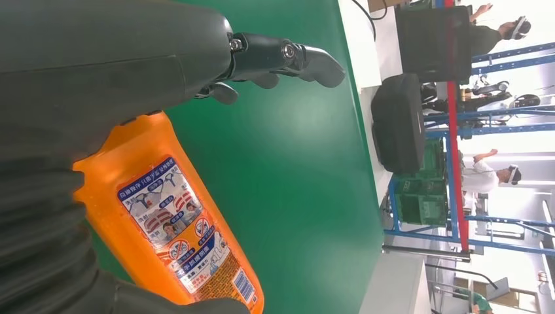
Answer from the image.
In this picture, how far from the camera is the spot at <97, 167>? A rough figure will do. -> Relative to the camera, the spot at <97, 167> sits at a depth of 7 inches.
In this picture, how far from the camera is the spot at <90, 180>? A rough figure will do. -> Relative to the camera, the spot at <90, 180> sits at a depth of 7 inches.
In this picture, how far from the camera is the spot at <91, 166>? A rough figure will do. -> Relative to the camera, the spot at <91, 166> sits at a depth of 7 inches.
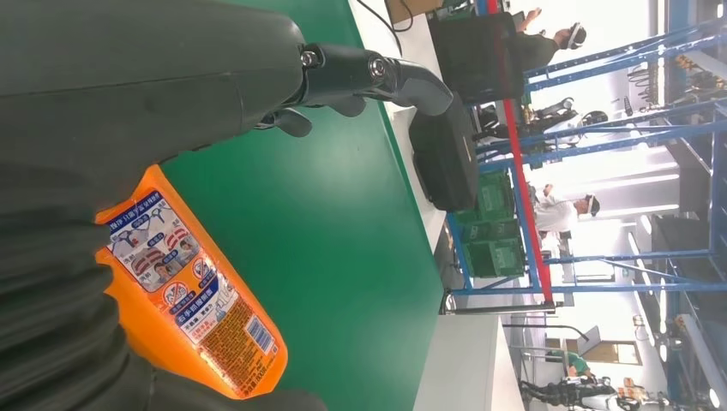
In this picture, how far from the camera is the spot at <126, 318>? A rough figure will do. -> Relative to the camera, the spot at <126, 318> sits at a depth of 9 inches.
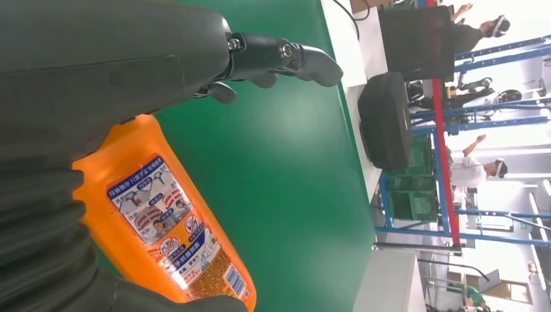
In this picture, how far from the camera is the spot at <89, 199>? A rough figure will do. -> Relative to the camera, the spot at <89, 199> sits at a depth of 7 inches.
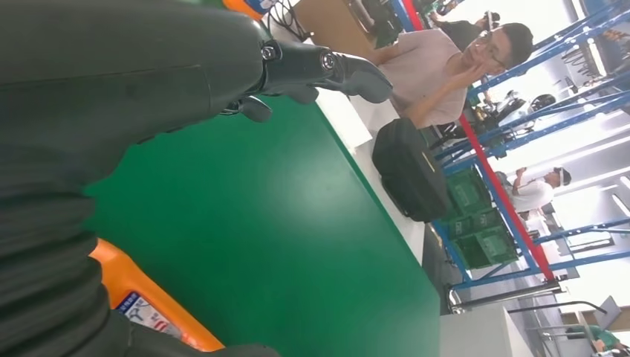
In this picture, how far from the camera is the spot at <103, 210>? A rough figure will do. -> Relative to the camera, the spot at <103, 210> sits at a depth of 11 inches.
